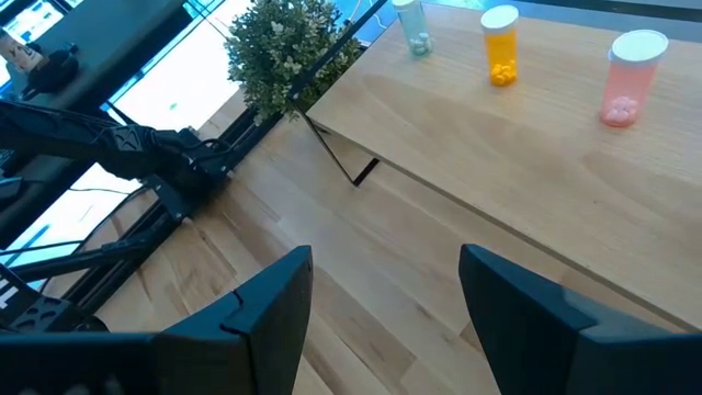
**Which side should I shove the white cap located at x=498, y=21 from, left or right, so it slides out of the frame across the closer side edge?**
Left

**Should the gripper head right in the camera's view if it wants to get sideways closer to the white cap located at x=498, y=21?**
Yes

